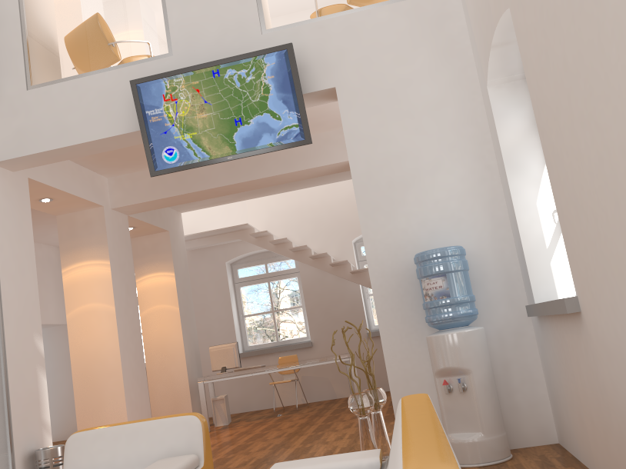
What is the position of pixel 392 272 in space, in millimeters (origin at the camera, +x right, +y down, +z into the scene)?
(617, 295, 5327)

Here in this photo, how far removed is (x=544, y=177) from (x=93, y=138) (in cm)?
371

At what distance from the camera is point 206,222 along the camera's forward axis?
12.3 meters

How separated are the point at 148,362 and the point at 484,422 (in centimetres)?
661

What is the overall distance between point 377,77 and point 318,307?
22.2 ft

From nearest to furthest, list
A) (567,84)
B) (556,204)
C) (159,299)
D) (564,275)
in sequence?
(567,84)
(556,204)
(564,275)
(159,299)

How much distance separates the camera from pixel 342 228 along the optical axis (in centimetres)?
1193

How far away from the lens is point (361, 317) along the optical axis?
38.3 feet

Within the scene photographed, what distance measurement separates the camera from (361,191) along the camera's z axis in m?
5.45

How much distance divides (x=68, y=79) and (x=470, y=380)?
423 centimetres

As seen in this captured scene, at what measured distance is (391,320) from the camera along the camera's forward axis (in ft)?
17.3

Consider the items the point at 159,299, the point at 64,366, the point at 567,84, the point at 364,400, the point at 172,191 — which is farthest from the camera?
the point at 64,366

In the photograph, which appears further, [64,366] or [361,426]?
[64,366]

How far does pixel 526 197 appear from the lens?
495cm

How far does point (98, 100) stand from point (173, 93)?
81 centimetres

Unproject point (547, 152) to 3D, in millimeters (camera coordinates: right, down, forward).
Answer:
(1218, -426, 3582)

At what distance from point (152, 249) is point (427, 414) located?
8438 mm

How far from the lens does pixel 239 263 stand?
12494 millimetres

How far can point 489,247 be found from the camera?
17.2 feet

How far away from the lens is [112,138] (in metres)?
5.89

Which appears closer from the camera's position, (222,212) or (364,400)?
(364,400)

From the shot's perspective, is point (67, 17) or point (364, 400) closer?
point (364, 400)

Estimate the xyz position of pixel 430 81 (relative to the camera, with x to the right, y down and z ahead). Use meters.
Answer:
(0.94, -1.22, 5.48)
